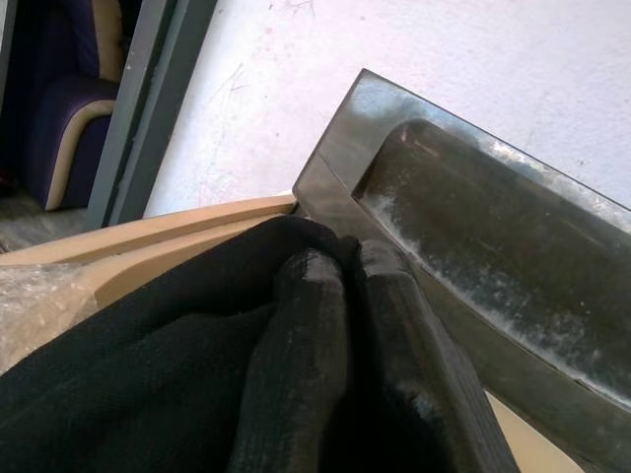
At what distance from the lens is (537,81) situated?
0.372 metres

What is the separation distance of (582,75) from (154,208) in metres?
0.652

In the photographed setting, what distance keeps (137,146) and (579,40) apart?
1.995ft

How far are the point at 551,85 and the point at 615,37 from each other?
2.11 inches

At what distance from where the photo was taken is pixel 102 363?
0.270 feet

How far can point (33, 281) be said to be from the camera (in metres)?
0.167

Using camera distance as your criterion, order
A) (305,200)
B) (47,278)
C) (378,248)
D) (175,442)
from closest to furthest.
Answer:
(175,442) → (378,248) → (47,278) → (305,200)

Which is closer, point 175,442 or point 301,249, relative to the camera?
point 175,442

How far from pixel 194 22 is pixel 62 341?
591 mm

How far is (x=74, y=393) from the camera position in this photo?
77 mm

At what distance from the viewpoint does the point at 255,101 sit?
57.0cm

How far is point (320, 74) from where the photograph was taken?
0.506 meters

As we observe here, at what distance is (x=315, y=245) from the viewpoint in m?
0.103

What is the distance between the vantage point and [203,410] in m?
0.075

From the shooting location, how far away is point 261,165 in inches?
23.11

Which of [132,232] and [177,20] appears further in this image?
[177,20]

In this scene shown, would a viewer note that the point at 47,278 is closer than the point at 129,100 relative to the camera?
Yes

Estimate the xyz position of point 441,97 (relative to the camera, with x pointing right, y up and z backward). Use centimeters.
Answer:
(13.3, 14.4, -42.6)

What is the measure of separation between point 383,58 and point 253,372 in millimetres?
453

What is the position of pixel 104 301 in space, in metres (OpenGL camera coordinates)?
(-0.095, -0.031, -0.177)

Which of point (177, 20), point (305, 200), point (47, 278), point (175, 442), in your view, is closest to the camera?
point (175, 442)

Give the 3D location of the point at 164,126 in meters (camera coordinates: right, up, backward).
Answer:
(-0.248, 0.170, -0.644)

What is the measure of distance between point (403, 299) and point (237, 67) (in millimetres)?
579
